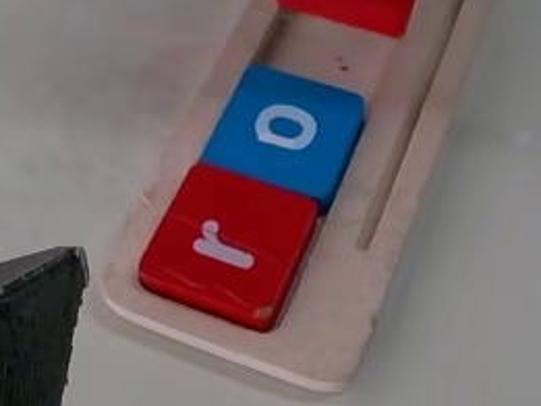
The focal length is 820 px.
How far does the camera sit from the spot at pixel (x=251, y=17) in millimetres? Don't use digits.

Two hundred twenty-four millimetres.

is there a wooden tray here
Reply YES or NO.

YES.

What depth would a depth sensor at the camera report for the spot at pixel (x=498, y=357) in millimetres? Don't use digits.

One hundred seventy-seven millimetres.

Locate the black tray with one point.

Not visible.

